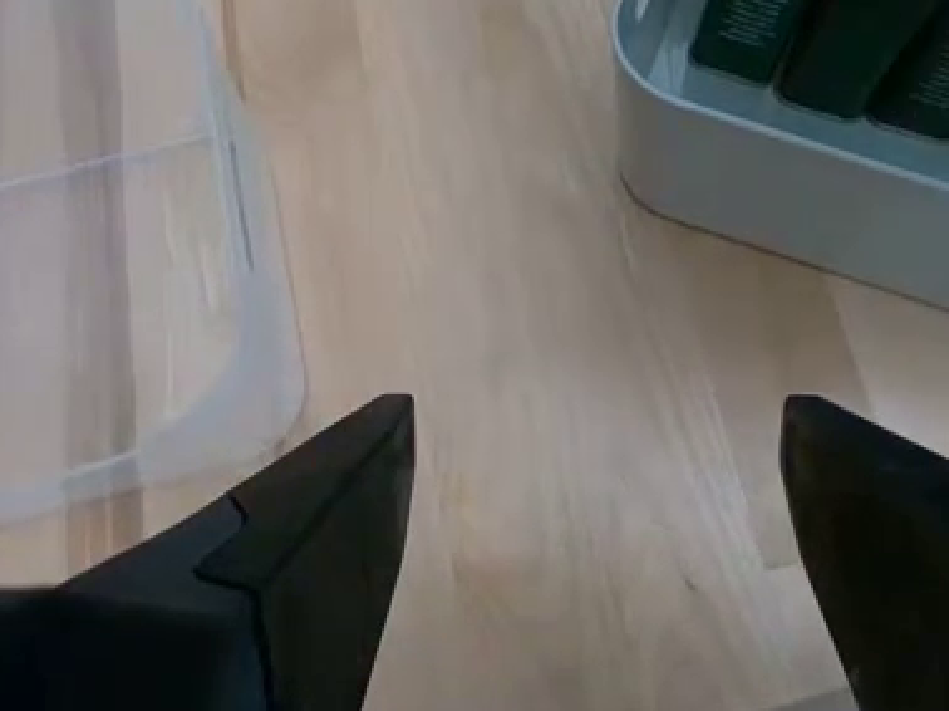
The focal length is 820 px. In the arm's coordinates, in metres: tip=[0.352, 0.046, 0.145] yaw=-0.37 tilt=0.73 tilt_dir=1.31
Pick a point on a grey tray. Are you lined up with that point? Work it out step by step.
Grey tray: at (895, 207)
Where the gripper would land if lowered vertically: (603, 519)
Offset right in the picture ≈ 0.080 m
Offset up in the picture ≈ 0.074 m
Picture right, in the arm's axes = (cos(yaw), sin(yaw)) = (cos(-0.37), sin(-0.37)) = (0.932, -0.362)
Picture up, in the arm's axes = (-sin(yaw), cos(yaw)) = (0.362, 0.932)
Move = offset right * picture right + offset up * picture up = 0.080 * (0.932, -0.362) + 0.074 * (0.362, 0.932) = (0.101, 0.040) m
Target = tip + move = (0.352, 0.046) + (0.101, 0.040) = (0.453, 0.086) m
Length of the move = sqrt(0.101^2 + 0.040^2) = 0.109 m
Lined up (within 0.02 m)? 0.109 >= 0.02, so no
